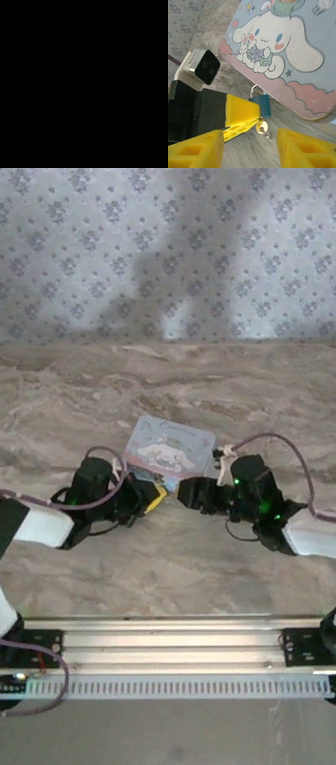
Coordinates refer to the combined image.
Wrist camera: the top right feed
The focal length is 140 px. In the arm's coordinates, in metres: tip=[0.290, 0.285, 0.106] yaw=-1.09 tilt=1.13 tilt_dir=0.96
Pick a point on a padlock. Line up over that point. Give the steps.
Padlock: at (262, 104)
Going straight down, the gripper lands at: (264, 137)
Gap right in the picture ≈ -0.020 m
Gap up in the picture ≈ 0.036 m
Picture right, in the arm's axes = (cos(yaw), sin(yaw)) = (cos(-1.09), sin(-1.09)) = (0.462, -0.887)
Picture up, in the arm's axes = (-sin(yaw), cos(yaw)) = (0.887, 0.462)
Move = gap right × picture right + gap up × picture up = -0.020 × (0.462, -0.887) + 0.036 × (0.887, 0.462) = (0.023, 0.034) m
Target = tip + move = (0.290, 0.285) + (0.023, 0.034) = (0.313, 0.319) m
Distance to move = √(0.023² + 0.034²) = 0.041 m
Already lined up (within 0.02 m)? 0.041 ≥ 0.02, so no
